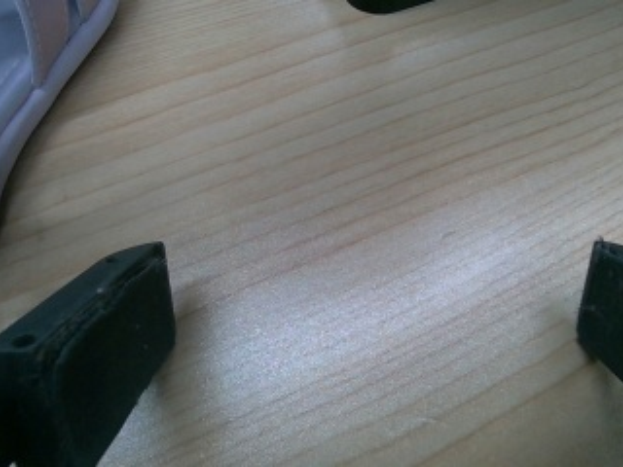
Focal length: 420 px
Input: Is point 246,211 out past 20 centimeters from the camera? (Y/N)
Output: N.
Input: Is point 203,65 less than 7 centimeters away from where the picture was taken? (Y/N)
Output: N.
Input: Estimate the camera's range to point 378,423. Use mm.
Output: 89
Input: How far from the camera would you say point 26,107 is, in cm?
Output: 12.3
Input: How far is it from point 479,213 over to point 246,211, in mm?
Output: 62
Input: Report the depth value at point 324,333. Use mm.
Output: 98
